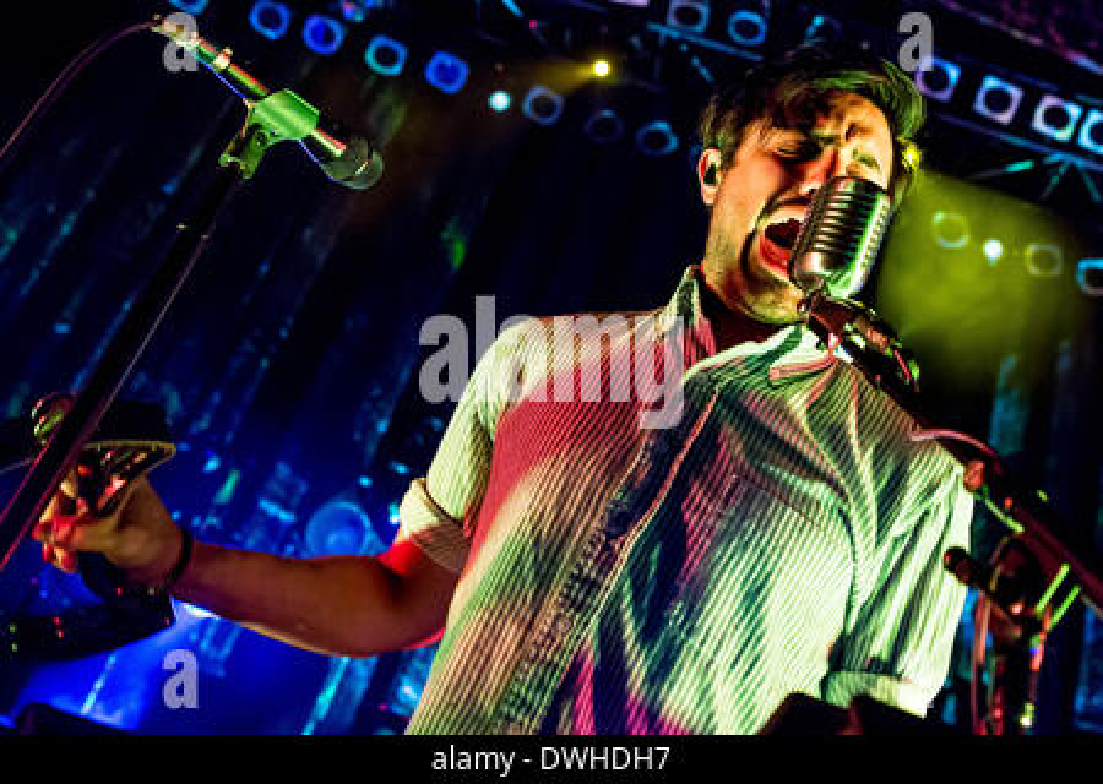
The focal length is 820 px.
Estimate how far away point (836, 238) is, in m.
1.359
